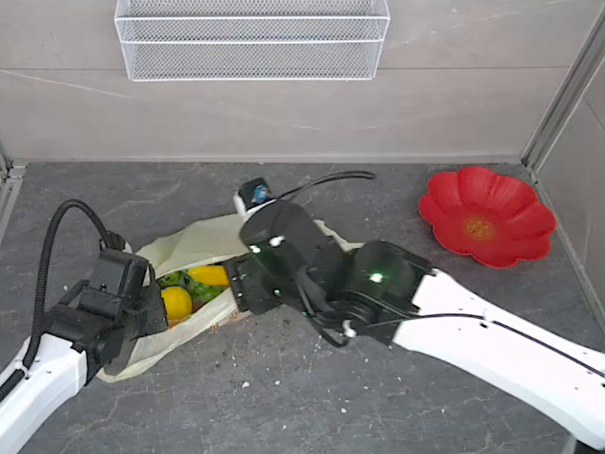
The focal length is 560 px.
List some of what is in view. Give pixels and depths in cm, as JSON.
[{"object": "red flower-shaped plate", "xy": [481, 213], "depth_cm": 114.5}, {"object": "white wire mesh basket", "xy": [162, 37], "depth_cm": 95.5}]
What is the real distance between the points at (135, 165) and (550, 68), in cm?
86.4
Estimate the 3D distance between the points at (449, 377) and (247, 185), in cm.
54.2
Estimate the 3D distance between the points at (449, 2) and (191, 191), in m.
0.609
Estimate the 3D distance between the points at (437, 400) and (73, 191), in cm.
81.4
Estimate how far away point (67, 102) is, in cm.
115.3
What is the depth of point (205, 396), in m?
0.904
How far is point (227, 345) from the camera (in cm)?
95.4
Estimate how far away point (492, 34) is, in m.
1.036
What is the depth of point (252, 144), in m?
1.240
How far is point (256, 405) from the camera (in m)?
0.890
